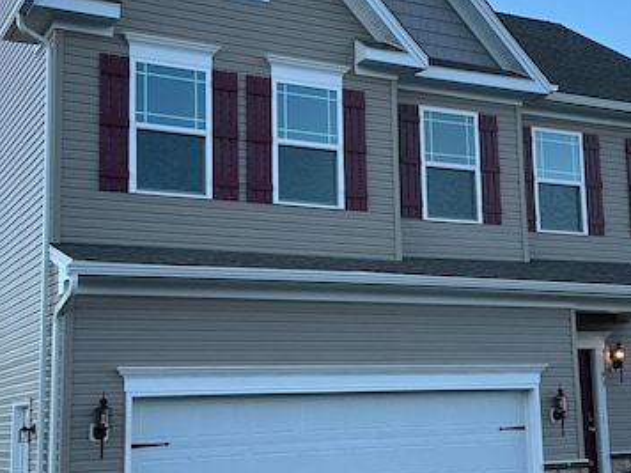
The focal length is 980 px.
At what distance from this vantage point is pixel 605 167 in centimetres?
1462

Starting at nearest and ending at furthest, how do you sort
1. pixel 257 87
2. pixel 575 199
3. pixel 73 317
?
pixel 73 317 → pixel 257 87 → pixel 575 199

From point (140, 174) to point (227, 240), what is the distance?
1.17m

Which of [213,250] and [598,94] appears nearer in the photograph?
[213,250]

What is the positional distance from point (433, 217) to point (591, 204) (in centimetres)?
309

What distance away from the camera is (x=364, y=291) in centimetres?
1095

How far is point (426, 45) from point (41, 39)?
5.18m

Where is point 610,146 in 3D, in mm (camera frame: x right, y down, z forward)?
(4526, -1390, 14724)

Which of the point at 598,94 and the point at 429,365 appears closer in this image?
the point at 429,365

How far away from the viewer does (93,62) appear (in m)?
10.8

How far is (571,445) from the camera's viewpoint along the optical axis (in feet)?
39.2

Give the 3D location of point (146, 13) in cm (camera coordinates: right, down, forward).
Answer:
(-186, -247, 1108)

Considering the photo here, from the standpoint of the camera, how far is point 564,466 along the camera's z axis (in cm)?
1181

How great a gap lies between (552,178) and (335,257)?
4.36 meters

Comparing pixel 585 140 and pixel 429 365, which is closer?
pixel 429 365

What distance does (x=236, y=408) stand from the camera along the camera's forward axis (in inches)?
411

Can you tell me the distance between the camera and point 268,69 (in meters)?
11.6

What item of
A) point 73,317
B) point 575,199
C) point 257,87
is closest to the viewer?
point 73,317

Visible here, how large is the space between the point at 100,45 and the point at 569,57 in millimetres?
8558

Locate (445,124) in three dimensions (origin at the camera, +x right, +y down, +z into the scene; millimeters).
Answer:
(1749, -1503, 13088)

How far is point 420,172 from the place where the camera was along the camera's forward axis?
12.7 meters

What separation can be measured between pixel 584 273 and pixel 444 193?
2.16 metres

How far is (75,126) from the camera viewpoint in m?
10.5
